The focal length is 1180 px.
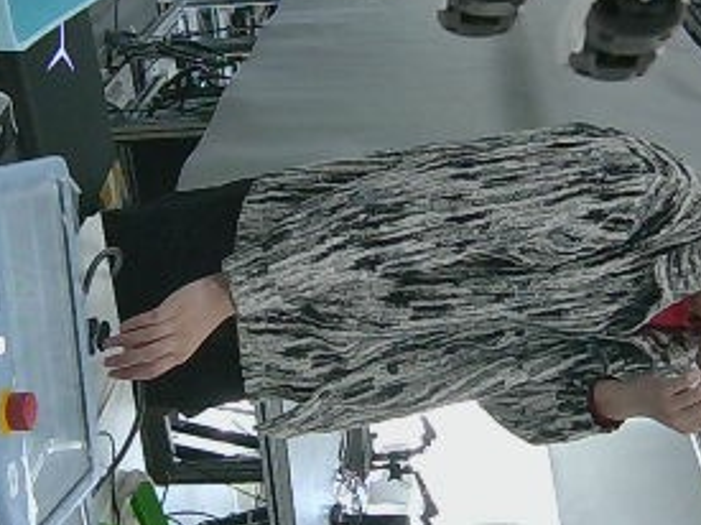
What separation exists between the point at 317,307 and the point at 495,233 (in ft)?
0.89

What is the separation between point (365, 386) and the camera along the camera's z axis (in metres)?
1.69

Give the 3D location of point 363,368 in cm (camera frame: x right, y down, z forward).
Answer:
(1.8, 15.1, 168.0)

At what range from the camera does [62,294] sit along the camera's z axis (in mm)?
1000

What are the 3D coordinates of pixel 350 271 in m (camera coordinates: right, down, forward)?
(0.000, 0.012, 1.629)

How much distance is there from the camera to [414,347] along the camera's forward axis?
168.4cm

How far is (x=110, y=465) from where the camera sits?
125.9 centimetres

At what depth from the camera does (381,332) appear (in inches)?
65.52

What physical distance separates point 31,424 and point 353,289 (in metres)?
0.81

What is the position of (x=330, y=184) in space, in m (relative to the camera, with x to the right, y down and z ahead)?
(-0.029, -0.112, 1.688)

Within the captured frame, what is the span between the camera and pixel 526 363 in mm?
1709

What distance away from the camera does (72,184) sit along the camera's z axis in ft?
3.31

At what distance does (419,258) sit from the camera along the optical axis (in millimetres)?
1646

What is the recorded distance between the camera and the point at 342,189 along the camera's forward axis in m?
1.68

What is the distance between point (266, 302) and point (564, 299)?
425 millimetres
